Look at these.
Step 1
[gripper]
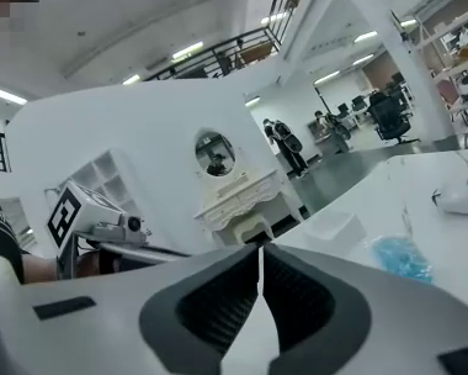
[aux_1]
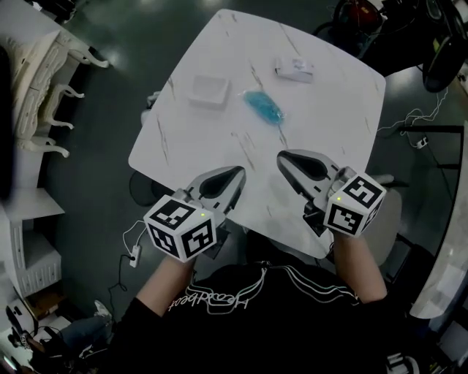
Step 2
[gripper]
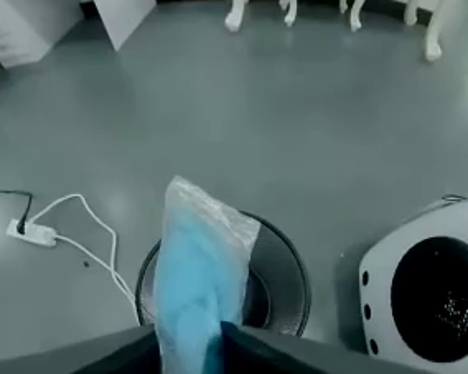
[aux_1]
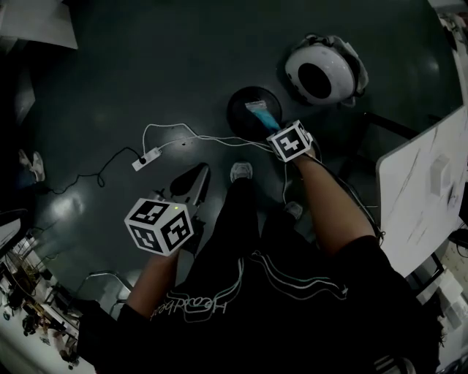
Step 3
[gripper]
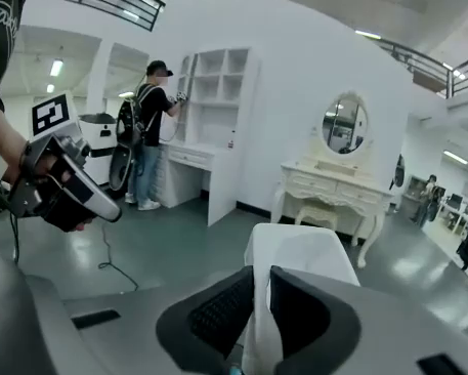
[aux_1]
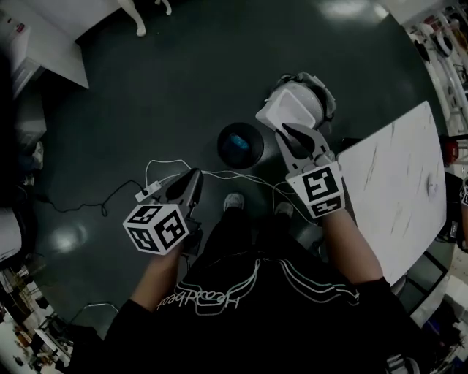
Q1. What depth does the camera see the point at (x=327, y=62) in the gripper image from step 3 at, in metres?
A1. roughly 1.15 m

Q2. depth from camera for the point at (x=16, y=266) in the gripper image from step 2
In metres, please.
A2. roughly 0.58 m

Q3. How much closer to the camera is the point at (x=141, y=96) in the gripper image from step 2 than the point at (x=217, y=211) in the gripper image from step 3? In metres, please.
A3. 0.77 m

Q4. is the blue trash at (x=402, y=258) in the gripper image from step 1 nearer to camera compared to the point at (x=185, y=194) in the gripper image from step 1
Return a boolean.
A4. true

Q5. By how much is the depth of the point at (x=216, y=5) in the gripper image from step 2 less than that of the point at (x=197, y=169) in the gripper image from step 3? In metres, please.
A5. 0.82 m

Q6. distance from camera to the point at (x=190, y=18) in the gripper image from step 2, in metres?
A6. roughly 1.23 m

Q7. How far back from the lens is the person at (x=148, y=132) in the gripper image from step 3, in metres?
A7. roughly 1.46 m

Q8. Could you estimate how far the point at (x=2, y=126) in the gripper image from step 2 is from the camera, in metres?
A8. roughly 0.92 m

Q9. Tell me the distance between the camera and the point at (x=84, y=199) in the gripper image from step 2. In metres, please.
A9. roughly 0.69 m

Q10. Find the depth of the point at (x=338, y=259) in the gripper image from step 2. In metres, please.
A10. roughly 0.60 m

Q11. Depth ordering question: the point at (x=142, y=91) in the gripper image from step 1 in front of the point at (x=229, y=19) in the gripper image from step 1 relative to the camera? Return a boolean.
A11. true

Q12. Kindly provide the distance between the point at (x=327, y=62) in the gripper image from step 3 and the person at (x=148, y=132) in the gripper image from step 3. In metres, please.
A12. roughly 1.92 m

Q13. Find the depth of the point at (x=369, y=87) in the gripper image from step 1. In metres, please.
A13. roughly 4.90 m

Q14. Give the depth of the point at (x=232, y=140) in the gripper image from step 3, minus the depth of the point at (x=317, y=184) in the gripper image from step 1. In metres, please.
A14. -1.44 m

